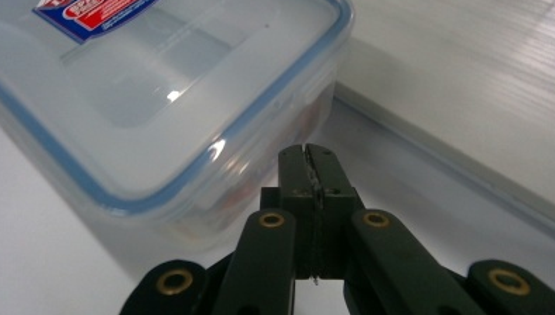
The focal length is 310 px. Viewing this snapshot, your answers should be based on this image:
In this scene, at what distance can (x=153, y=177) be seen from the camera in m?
0.143

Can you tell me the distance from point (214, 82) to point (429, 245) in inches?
5.46

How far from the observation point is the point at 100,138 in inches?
6.51

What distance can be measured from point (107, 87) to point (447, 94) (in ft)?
0.637

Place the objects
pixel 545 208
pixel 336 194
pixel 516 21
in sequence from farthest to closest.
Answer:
pixel 516 21 → pixel 545 208 → pixel 336 194

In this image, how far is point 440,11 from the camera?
0.636 feet

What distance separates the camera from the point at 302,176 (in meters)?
0.091

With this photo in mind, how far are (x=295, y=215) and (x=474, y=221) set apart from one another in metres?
0.108

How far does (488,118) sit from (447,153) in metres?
0.029

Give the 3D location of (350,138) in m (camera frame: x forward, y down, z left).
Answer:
(0.169, -0.011, -0.040)

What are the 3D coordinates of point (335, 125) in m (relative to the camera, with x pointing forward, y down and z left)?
(0.174, -0.018, -0.033)

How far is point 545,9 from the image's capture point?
0.618ft

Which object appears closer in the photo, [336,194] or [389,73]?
[336,194]

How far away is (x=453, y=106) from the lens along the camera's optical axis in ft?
0.515

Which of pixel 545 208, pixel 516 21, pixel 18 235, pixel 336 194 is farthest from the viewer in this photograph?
pixel 516 21

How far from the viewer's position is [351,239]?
7.0 cm

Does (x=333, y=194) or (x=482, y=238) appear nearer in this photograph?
(x=333, y=194)

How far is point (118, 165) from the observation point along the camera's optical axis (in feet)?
0.502

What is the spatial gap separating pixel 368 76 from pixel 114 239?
0.160 m

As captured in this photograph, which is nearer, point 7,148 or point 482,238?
point 482,238

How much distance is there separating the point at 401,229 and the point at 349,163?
96 mm

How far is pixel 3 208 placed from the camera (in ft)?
0.547

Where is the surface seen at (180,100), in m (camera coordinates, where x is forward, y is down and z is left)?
(0.172, -0.032, 0.055)
